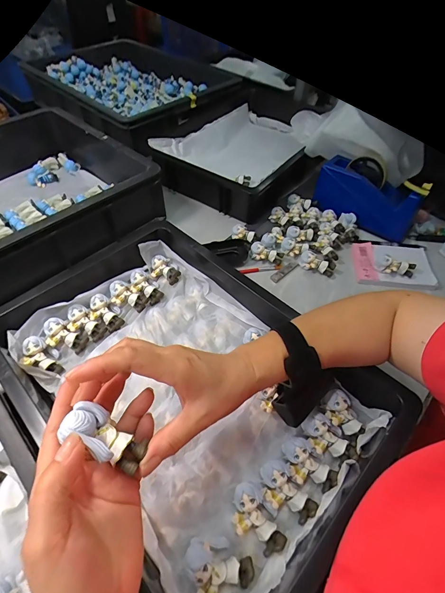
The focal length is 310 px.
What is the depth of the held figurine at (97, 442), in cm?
21.7
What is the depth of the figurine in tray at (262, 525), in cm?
30.5
